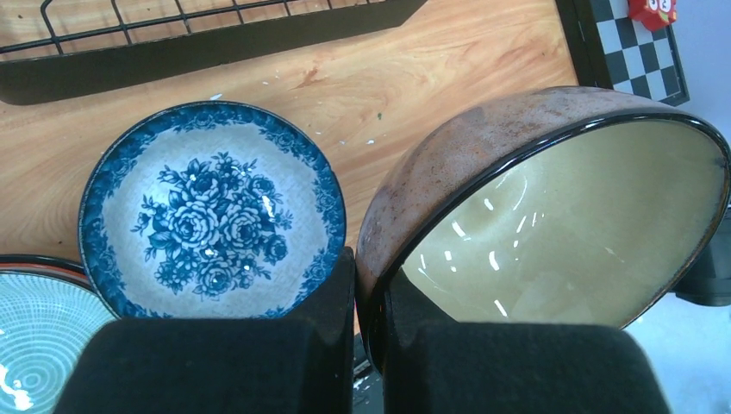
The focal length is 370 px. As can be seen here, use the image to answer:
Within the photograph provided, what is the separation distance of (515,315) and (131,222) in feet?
0.622

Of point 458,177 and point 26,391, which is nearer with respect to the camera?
point 458,177

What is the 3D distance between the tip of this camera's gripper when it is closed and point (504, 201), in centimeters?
6.2

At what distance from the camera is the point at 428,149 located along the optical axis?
0.108 meters

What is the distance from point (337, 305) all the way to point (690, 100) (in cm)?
64.0

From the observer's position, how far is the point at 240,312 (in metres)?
0.201

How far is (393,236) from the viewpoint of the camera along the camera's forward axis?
0.098 m

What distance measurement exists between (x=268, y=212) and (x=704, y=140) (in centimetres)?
20.1

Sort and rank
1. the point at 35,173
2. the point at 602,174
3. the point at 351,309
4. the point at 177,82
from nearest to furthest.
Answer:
the point at 351,309 < the point at 602,174 < the point at 35,173 < the point at 177,82

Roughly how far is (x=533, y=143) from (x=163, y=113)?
151 millimetres

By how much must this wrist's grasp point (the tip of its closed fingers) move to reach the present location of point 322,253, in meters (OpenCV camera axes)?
(-0.027, 0.005, 0.060)

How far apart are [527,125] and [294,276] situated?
158mm

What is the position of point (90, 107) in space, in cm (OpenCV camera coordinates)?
(-17.9, -6.6, 23.3)

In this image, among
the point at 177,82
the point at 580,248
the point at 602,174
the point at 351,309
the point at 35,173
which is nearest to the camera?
the point at 351,309

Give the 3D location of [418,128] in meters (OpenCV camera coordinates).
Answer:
(0.043, -0.076, 0.342)

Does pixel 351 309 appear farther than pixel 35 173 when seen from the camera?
No

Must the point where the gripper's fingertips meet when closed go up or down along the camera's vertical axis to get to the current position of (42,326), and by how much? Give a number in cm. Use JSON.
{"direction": "down", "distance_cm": 3.3}

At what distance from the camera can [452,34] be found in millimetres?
366

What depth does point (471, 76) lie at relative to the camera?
14.74 inches

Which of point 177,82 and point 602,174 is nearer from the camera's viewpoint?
point 602,174

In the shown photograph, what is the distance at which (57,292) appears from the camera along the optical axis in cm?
15.9

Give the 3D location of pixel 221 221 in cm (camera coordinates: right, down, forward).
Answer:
(-8.8, 0.6, 21.7)

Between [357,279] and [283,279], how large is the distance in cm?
11.6

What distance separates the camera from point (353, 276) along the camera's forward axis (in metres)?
0.113

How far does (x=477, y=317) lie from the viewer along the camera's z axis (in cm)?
16.6

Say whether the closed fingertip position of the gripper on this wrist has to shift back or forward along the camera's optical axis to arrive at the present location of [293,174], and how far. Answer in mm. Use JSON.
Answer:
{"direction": "forward", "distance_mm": 65}

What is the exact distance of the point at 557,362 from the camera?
3.2 centimetres
